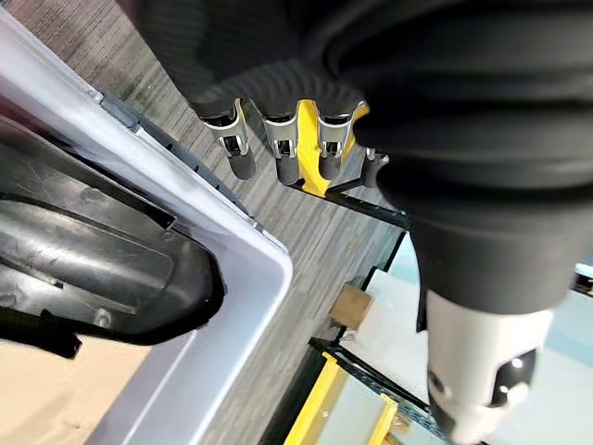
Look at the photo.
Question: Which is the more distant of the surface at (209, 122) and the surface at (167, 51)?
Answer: The surface at (209, 122).

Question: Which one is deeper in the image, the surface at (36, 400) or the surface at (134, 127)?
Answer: The surface at (36, 400).

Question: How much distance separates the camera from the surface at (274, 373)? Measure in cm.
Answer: 139.9 cm.

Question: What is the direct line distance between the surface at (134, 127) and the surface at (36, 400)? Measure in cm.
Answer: 25.7 cm.

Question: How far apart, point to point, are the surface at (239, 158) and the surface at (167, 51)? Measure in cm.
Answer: 8.3 cm.

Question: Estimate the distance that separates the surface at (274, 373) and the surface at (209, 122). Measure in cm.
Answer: 145.0 cm.

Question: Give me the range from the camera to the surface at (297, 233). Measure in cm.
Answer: 118.7 cm.

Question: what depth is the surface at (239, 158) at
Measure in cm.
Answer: 15.9 cm.

